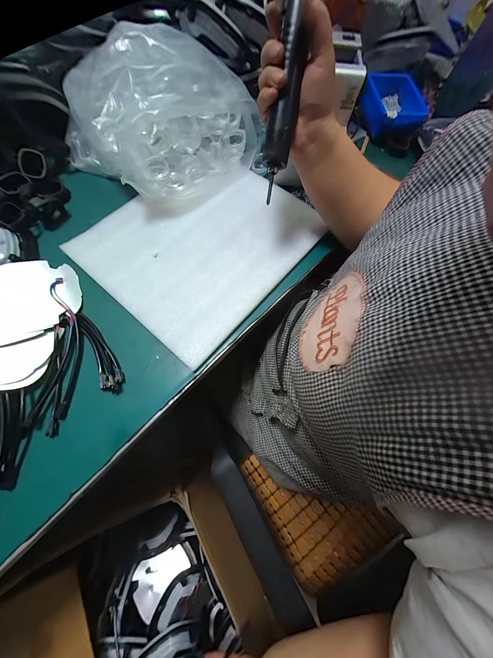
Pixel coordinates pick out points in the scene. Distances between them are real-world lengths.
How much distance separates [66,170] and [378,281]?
2.015 feet

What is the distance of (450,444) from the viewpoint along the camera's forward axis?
0.116m

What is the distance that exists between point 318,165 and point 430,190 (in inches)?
5.63

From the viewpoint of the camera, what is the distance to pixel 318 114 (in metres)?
0.270

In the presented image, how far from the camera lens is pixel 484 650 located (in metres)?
0.093

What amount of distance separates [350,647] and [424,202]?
17.79 inches

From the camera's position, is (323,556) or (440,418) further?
(323,556)

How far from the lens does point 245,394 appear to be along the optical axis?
46.1 centimetres

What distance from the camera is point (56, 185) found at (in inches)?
16.26

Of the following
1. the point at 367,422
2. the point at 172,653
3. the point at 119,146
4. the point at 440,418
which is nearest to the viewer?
the point at 440,418

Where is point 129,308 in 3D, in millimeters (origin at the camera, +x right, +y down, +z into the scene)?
(-179, -31, 340)

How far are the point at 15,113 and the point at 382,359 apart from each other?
66.7 centimetres

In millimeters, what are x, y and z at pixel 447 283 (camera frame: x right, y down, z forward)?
(131, -30, 145)

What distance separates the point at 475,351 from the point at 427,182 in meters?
0.204

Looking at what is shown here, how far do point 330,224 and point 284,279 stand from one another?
0.121 metres

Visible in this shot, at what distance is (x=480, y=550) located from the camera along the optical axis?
97 millimetres

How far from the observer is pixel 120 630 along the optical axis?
0.477m

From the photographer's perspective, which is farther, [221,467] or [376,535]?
[376,535]

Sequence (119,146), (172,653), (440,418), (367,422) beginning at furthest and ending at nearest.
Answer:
(172,653), (119,146), (367,422), (440,418)

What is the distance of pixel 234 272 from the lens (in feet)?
1.202

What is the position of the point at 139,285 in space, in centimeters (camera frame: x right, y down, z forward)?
(-16.9, -6.9, 35.3)

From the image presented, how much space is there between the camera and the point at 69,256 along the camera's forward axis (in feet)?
1.204

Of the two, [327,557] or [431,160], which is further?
[327,557]
